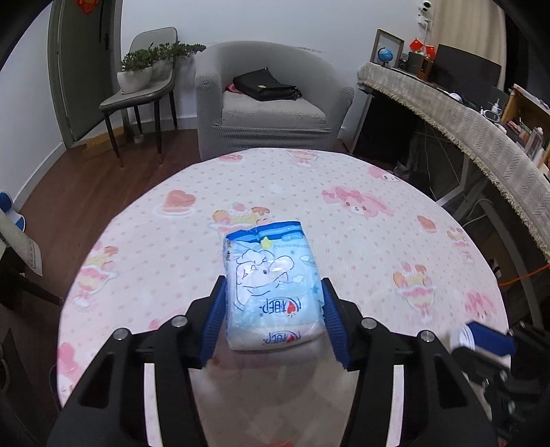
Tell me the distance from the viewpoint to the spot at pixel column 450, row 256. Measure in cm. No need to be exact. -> 18 centimetres.
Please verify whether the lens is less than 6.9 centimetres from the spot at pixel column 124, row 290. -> No.
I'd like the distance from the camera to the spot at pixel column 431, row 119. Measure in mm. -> 668 millimetres.
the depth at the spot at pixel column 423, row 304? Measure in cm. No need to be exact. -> 14 centimetres.
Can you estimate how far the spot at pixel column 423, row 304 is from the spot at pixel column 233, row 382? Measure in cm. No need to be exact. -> 16 centimetres.
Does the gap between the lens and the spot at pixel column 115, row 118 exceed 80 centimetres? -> Yes.
